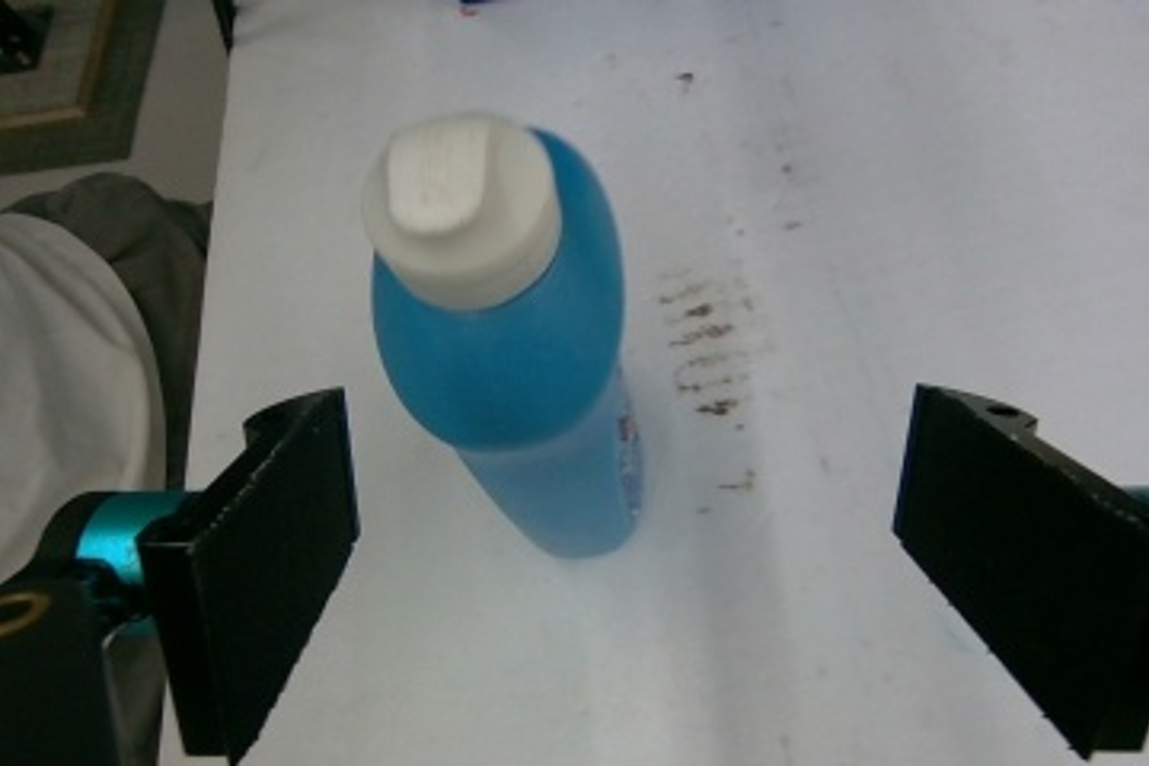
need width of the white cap 3.2cm
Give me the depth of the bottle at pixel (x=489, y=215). 10.5cm
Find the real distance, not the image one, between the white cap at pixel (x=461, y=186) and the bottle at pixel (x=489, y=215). 0.6cm
